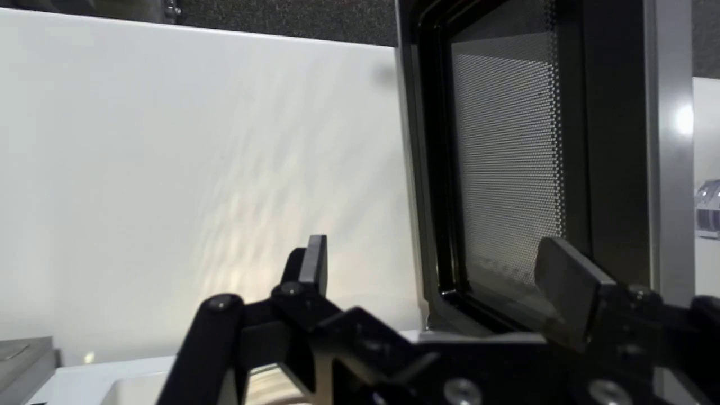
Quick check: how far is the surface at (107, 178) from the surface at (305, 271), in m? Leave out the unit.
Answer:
0.289
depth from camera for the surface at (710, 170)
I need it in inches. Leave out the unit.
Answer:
21.4
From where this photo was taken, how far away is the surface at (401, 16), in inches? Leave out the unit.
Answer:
14.2
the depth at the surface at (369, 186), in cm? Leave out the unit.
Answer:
40.3
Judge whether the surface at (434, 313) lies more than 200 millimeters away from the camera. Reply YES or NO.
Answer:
YES
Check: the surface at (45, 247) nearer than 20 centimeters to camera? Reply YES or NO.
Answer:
NO
